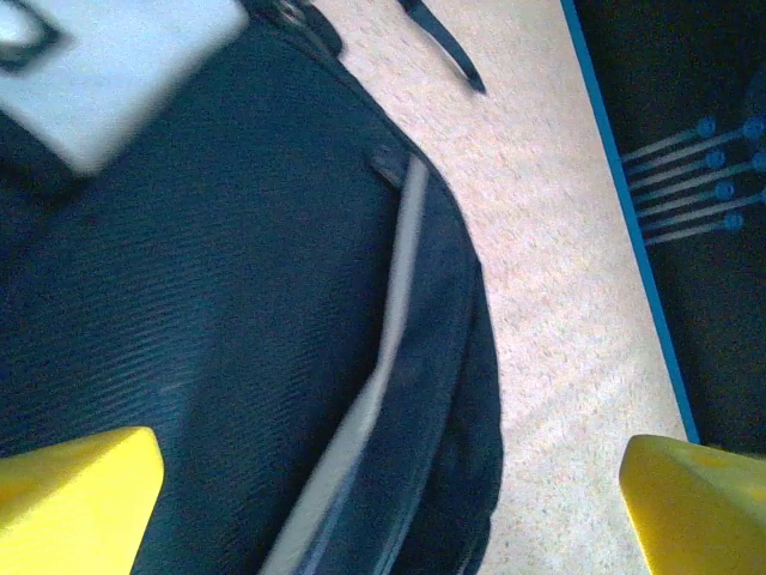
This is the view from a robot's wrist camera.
finger-to-bag located at (248, 282) gap:
9 cm
left or right from the gripper to the grey strip located at (344, 449):
left
forward distance from the fingertips along the tool axis to the grey strip located at (344, 449):
6 cm
